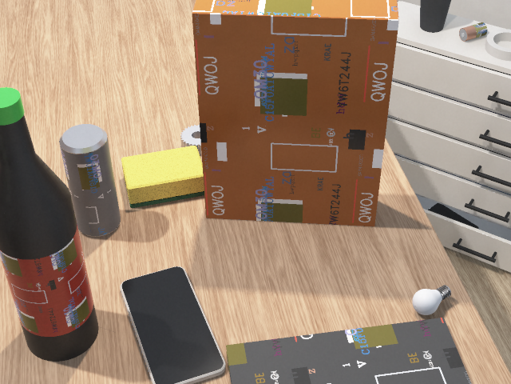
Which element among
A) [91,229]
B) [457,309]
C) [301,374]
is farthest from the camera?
[91,229]

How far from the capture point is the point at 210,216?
3.262ft

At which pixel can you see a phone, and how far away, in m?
[172,328], 0.858 m

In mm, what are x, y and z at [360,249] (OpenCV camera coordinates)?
(123, 67, 955)

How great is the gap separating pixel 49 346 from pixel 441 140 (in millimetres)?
1495

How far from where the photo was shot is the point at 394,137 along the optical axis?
219.4 centimetres

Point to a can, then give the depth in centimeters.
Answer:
(90, 179), 91.2 centimeters

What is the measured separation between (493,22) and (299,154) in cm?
252.8

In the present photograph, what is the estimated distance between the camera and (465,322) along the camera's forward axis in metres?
0.870

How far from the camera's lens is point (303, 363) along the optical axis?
81.8 centimetres

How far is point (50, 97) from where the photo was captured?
1198 millimetres

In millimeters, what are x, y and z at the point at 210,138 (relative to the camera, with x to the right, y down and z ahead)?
(-51, -61, 915)

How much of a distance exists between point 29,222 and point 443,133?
1.569 meters

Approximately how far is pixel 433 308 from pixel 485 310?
4.362 feet

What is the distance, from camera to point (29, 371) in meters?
0.828

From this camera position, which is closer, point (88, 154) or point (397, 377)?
point (397, 377)

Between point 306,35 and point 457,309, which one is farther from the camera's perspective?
point 457,309

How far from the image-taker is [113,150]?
1100 mm

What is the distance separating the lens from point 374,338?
84.1 centimetres
